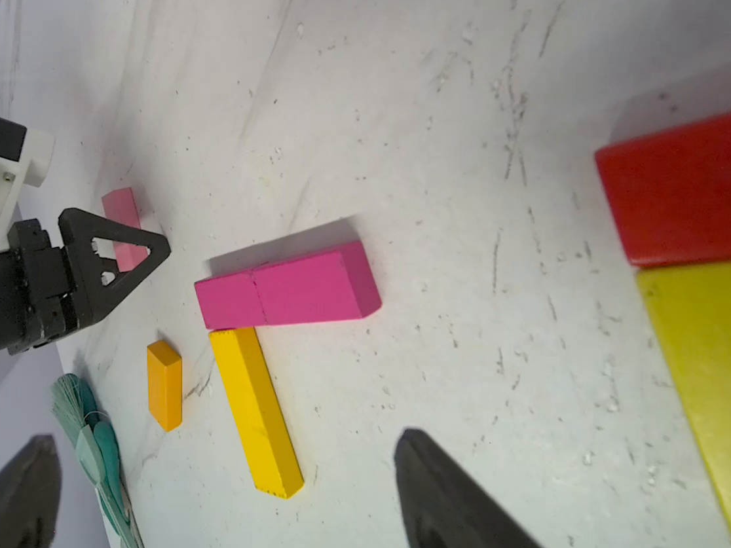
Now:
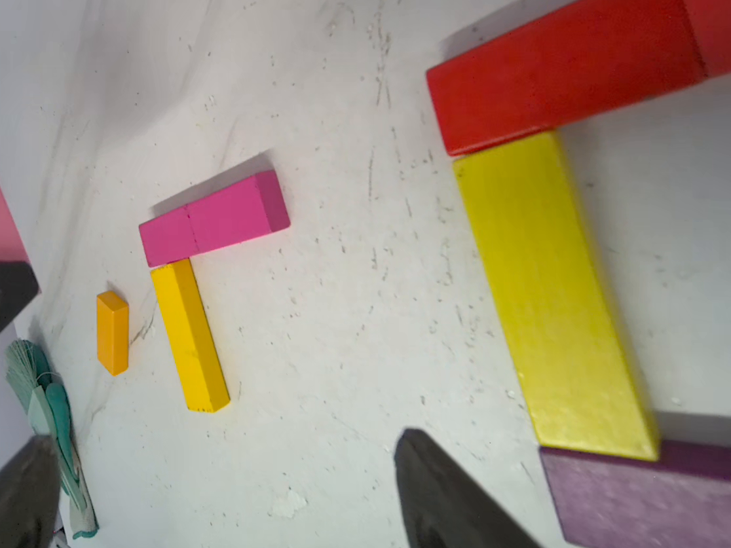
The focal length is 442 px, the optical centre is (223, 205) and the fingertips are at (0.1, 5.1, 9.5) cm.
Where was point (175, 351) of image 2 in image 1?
[239, 424]
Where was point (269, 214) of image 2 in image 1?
[358, 297]
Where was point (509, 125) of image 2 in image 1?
out of view
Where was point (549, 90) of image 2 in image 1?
out of view
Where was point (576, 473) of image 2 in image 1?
out of view
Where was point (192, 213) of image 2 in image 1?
[259, 279]
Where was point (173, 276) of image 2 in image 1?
[236, 343]
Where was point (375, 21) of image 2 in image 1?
[504, 77]
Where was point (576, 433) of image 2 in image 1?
out of view
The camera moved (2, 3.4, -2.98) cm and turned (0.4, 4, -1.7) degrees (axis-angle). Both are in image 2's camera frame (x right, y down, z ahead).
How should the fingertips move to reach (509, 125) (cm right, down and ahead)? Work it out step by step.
Match in image 1: out of view, so can't triangulate
Depth ≈ 13.6 cm
Right of the camera ≈ 8.8 cm
Down from the camera ≈ -2.3 cm
Offset = (right, down, depth) − fingertips = (8.8, -2.3, 13.6) − (0.1, 5.1, 9.5) = (8.7, -7.4, 4.1) cm
If I closed now, would that point be between the fingertips? no
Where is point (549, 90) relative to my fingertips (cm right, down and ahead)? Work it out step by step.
Match in image 1: out of view, so can't triangulate
Depth ≈ 12.7 cm
Right of the camera ≈ 9.4 cm
Down from the camera ≈ -3.1 cm
Offset = (right, down, depth) − fingertips = (9.4, -3.1, 12.7) − (0.1, 5.1, 9.5) = (9.3, -8.2, 3.2) cm
If I closed now, would that point be between the fingertips? no
